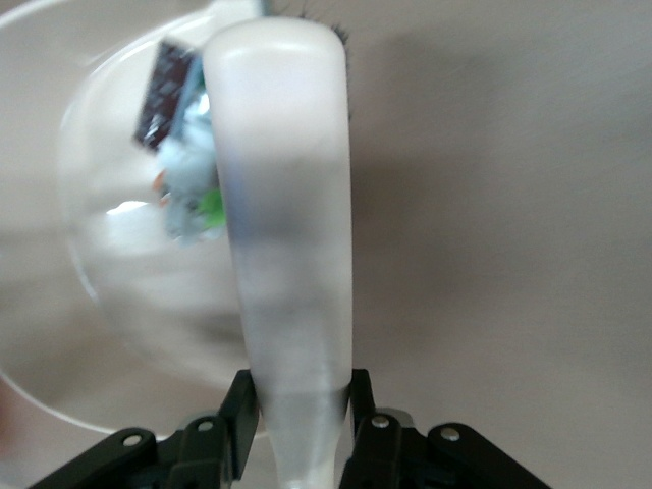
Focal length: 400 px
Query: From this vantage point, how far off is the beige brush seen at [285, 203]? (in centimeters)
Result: about 10.6 centimeters
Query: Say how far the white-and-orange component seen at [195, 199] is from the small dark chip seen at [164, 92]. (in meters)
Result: about 0.059 meters
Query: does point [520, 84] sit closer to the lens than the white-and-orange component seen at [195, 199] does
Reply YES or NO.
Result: YES
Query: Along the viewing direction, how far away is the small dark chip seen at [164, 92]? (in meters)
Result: about 0.209 meters
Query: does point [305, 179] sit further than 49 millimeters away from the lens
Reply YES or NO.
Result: YES
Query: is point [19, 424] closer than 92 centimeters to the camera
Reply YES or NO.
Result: YES
